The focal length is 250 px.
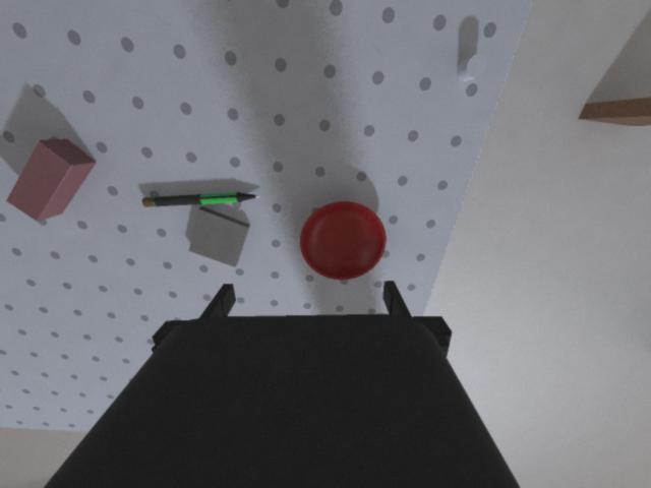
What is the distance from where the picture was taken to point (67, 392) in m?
0.378

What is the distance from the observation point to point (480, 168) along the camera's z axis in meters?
1.145

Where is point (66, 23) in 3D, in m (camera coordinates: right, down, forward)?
(-0.203, -0.173, 0.194)

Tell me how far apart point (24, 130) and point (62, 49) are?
0.280ft

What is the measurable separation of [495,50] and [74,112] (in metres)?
0.365

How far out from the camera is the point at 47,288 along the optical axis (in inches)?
11.72

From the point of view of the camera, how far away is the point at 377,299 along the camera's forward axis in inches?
12.08

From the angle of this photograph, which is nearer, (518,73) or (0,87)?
(0,87)

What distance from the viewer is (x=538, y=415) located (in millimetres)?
1925

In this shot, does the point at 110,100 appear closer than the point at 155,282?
Yes

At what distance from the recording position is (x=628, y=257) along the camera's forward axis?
134.5 cm

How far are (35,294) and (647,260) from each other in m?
2.361

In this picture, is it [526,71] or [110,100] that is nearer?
[110,100]

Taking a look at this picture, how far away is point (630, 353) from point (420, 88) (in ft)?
8.421

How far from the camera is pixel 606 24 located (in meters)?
0.929

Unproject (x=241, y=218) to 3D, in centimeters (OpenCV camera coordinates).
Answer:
(-8.9, -2.7, 26.2)

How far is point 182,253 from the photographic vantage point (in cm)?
27.9
